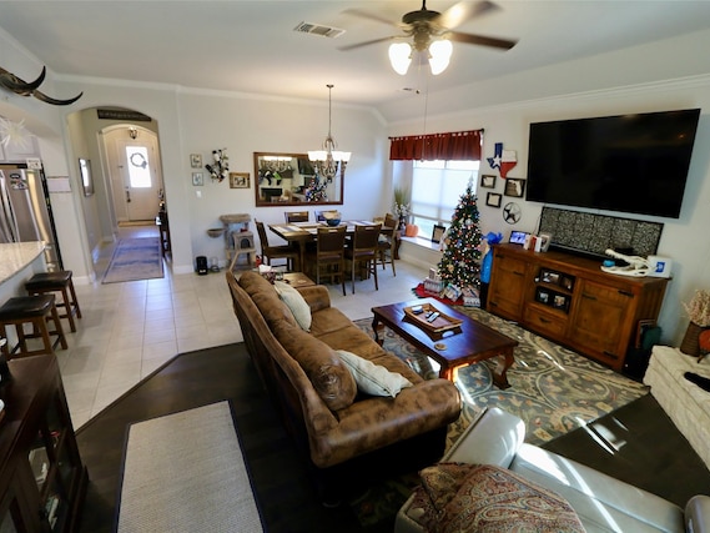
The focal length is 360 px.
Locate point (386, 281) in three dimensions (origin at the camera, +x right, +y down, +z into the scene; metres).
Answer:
(0.50, 0.24, 5.73)

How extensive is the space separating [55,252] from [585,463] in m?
6.51

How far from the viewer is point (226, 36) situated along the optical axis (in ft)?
10.4

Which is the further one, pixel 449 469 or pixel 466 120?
pixel 466 120

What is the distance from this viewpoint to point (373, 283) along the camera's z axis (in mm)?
5634

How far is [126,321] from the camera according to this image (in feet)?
13.5

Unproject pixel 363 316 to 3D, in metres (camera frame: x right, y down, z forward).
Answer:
(0.11, 0.61, 4.40)

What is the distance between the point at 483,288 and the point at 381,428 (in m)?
3.36

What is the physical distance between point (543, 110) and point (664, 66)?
4.27 feet

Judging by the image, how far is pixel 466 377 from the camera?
315cm

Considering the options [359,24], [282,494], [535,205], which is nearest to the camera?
[282,494]

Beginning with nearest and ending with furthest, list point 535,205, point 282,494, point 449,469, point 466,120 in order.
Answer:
point 449,469
point 282,494
point 535,205
point 466,120

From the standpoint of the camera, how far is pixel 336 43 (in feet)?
10.6

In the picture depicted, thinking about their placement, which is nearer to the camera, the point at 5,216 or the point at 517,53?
the point at 517,53

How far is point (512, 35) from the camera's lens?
2.91 m

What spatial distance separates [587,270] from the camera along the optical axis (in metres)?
3.40

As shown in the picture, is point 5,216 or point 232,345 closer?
point 232,345

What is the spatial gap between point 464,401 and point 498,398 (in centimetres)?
28

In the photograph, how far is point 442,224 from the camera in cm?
633

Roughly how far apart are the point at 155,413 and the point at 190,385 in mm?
370

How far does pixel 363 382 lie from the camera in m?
1.90

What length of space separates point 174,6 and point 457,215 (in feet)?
12.1

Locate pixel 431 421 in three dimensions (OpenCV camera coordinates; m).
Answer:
(0.40, 0.81, 1.89)
